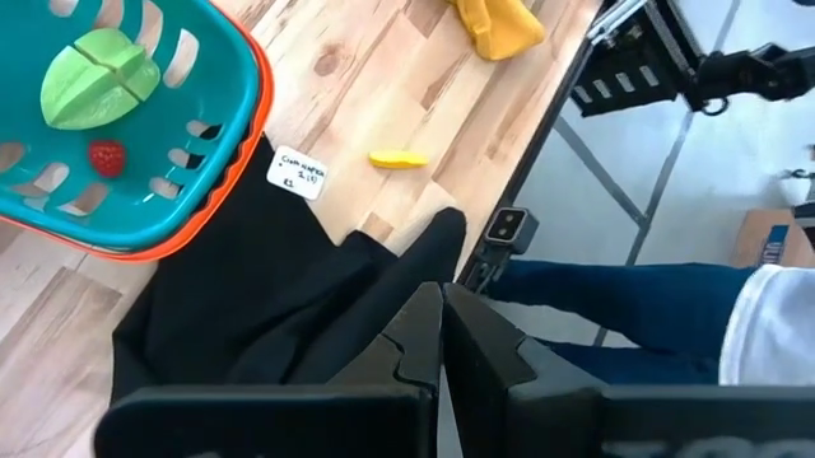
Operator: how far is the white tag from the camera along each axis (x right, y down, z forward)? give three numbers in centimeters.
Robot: (-10.4, -5.4, 37.6)
